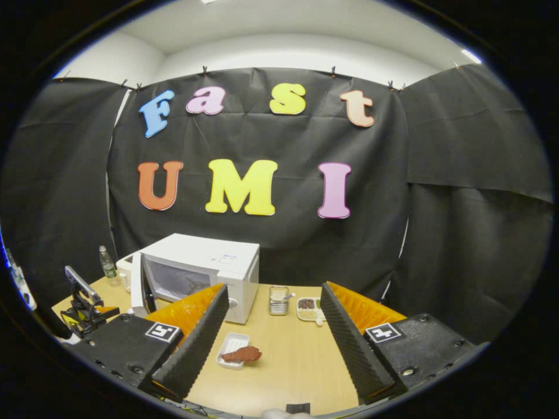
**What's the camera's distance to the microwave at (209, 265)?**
526 mm

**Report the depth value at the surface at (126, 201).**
827 mm

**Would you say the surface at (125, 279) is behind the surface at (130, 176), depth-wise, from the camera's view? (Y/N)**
N

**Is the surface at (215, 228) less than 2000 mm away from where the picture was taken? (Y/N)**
Y

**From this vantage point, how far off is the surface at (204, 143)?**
882 mm

